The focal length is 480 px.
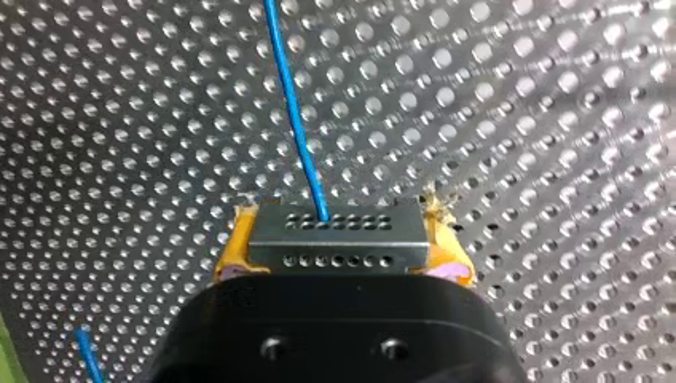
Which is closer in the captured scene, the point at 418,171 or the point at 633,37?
the point at 633,37

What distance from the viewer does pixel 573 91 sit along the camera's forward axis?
239 millimetres

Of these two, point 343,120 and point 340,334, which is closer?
point 340,334

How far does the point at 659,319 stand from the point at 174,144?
0.311 meters

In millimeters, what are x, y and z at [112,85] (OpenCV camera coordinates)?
(-149, -74, 319)

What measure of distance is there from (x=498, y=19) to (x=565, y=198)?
0.329ft

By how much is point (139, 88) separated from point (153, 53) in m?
0.027

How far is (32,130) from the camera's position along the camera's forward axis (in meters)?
0.354

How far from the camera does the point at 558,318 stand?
0.283 meters

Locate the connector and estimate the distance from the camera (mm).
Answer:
[357,243], 109 mm

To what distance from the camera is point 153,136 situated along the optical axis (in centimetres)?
32.4

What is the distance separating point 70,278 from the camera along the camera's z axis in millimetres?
399

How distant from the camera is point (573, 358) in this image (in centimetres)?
28.9

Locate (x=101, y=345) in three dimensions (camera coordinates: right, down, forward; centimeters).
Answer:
(-20.5, 12.9, 41.8)

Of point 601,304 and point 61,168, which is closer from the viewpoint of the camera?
point 601,304

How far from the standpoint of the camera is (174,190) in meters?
0.334

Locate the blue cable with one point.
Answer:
(294, 110)

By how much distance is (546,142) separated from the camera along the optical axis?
0.253 meters

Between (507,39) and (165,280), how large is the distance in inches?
11.38
